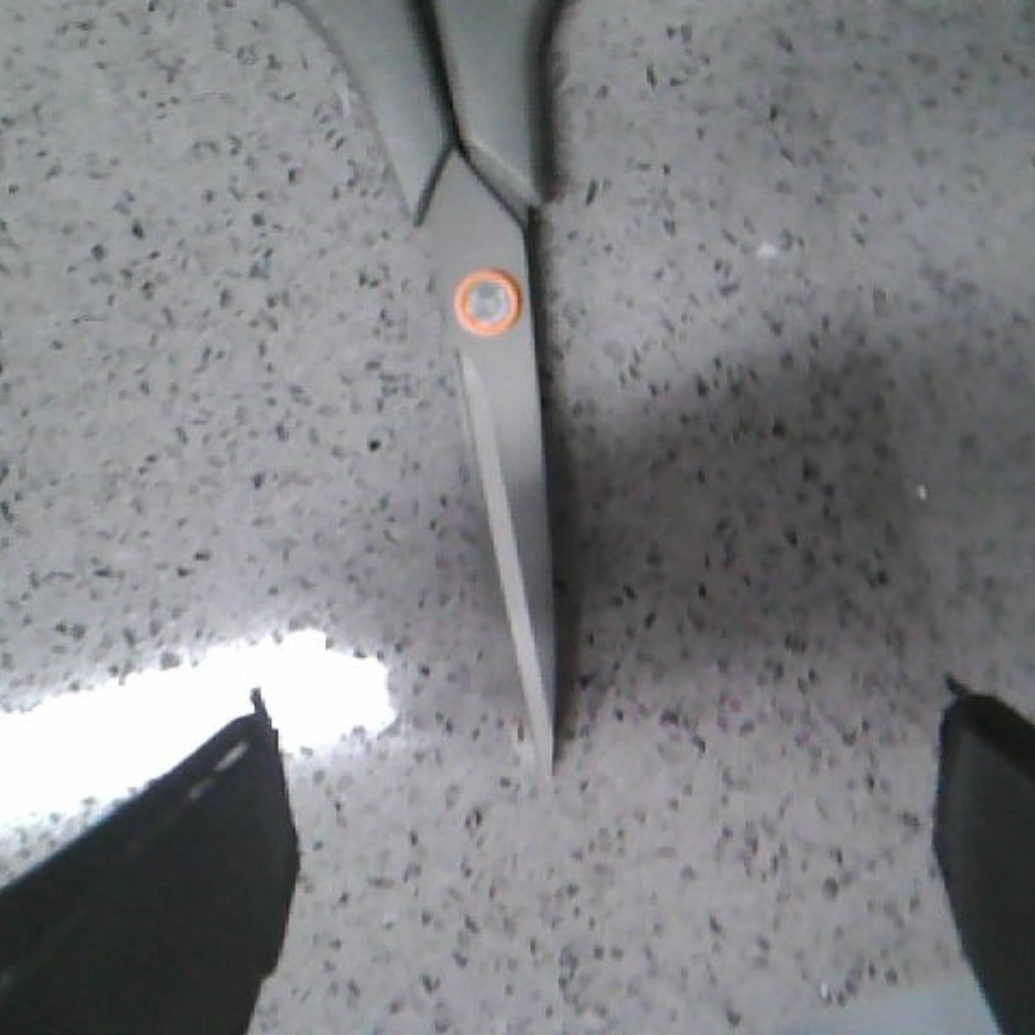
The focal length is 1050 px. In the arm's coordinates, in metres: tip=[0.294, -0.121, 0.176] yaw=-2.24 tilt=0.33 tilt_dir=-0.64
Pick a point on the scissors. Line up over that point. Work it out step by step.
Scissors: at (445, 70)
Where the gripper would land: (619, 661)
Gap right in the image ≈ -0.025 m
Gap up in the image ≈ 0.101 m
Image right, in the arm's axes = (cos(yaw), sin(yaw)) = (cos(-2.24), sin(-2.24)) = (-0.620, -0.784)
Image up, in the arm's axes = (-sin(yaw), cos(yaw)) = (0.784, -0.620)
Move = gap right × image right + gap up × image up = -0.025 × (-0.620, -0.784) + 0.101 × (0.784, -0.620) = (0.095, -0.043) m
New position = tip + move = (0.294, -0.121) + (0.095, -0.043) = (0.389, -0.164) m
Length of the move = √(0.095² + (-0.043)²) = 0.104 m
Lined up to begin with (within 0.02 m)? 0.104 ≥ 0.02, so no
